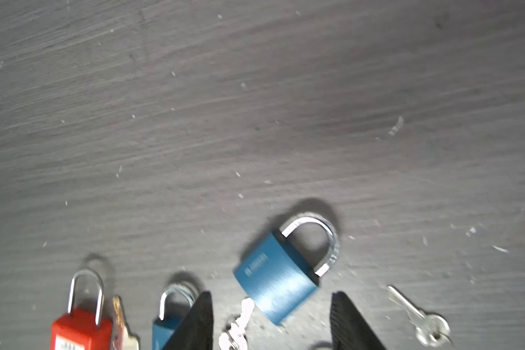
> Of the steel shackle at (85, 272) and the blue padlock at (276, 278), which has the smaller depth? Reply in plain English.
From the camera's viewpoint, the closer of the steel shackle at (85, 272) and the blue padlock at (276, 278) is the blue padlock.
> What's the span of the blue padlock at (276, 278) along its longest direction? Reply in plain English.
At full length, the blue padlock at (276, 278) measures close to 0.068 m.
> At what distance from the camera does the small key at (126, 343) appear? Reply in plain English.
The estimated depth of the small key at (126, 343) from the camera is 0.208 m.
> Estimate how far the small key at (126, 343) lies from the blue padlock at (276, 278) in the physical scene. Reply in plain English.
The real-world distance between the blue padlock at (276, 278) and the small key at (126, 343) is approximately 0.148 m.
